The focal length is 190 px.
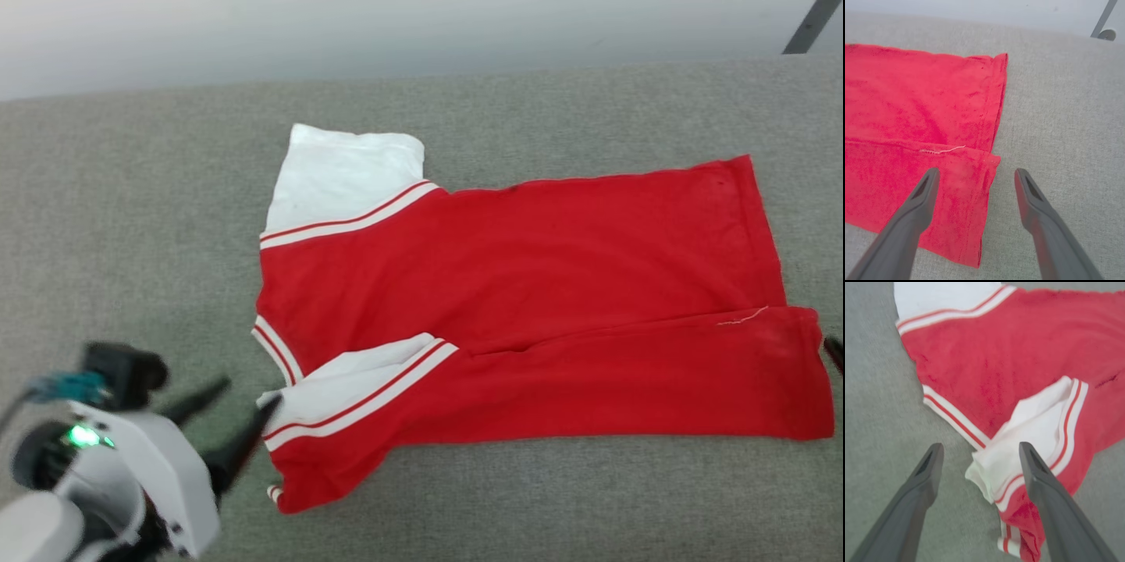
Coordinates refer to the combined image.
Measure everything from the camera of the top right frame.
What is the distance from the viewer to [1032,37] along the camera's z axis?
0.323 meters

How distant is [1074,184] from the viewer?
20.1cm

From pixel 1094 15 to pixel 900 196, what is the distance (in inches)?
21.69

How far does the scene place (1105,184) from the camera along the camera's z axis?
204 mm

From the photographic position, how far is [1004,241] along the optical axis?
175 millimetres

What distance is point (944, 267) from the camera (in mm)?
166

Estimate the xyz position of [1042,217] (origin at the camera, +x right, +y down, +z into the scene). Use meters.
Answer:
(0.022, 0.030, 0.077)

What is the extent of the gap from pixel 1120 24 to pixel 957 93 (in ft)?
1.562

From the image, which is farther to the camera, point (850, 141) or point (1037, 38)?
point (1037, 38)

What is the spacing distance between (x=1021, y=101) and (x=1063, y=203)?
12.7 centimetres

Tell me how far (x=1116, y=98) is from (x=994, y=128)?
0.579 ft

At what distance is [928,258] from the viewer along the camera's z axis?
0.168 metres

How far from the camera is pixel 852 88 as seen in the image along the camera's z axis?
0.783 feet

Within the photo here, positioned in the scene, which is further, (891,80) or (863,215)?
(891,80)

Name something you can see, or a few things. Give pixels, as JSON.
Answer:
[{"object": "loose white thread", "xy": [943, 149]}]

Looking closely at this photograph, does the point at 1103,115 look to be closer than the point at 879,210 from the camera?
No

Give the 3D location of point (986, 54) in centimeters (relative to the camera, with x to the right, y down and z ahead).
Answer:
(0.2, -12.7, 28.7)

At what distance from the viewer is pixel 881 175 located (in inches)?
7.47
